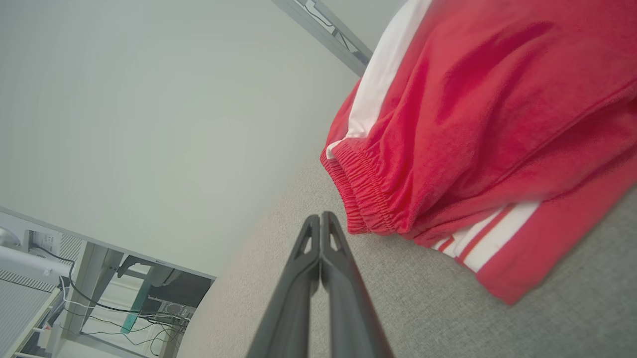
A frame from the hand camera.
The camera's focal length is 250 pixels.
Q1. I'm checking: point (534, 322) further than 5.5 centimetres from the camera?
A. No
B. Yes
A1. B

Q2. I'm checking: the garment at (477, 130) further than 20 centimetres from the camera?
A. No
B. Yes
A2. A

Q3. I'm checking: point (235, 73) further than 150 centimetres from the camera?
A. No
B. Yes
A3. A

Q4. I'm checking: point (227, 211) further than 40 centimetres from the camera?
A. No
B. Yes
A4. B

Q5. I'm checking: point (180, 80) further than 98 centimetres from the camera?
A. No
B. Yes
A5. A

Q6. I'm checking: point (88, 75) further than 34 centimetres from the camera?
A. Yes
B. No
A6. A

